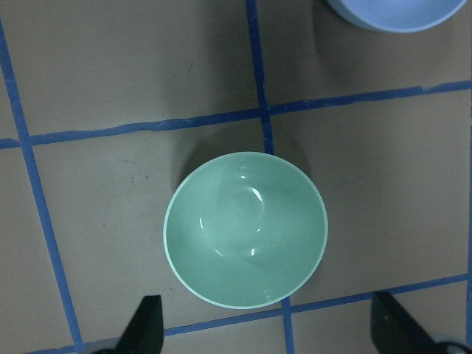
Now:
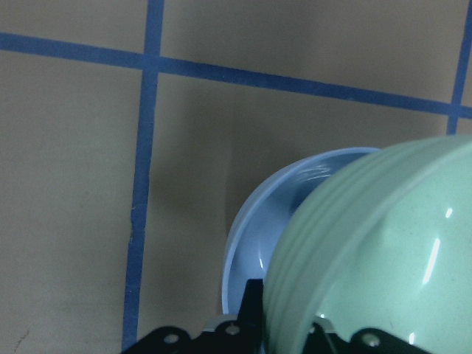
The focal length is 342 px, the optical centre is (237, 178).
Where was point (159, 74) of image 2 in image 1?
out of view
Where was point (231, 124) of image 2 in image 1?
out of view
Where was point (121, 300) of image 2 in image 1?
[249, 29]
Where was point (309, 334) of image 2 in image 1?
on the gripper
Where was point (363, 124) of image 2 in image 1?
out of view
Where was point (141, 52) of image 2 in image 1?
out of view
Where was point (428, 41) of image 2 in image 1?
out of view
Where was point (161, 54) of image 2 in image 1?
out of view
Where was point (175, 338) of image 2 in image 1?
on the gripper
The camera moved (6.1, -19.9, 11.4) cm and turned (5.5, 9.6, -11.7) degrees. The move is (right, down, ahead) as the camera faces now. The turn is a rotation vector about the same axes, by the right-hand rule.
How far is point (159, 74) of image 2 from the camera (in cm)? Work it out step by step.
In image 1: out of view, so can't triangulate
Estimated depth ≈ 22.0 cm
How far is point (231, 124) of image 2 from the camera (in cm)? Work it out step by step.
In image 1: out of view, so can't triangulate
Estimated depth ≈ 23.5 cm
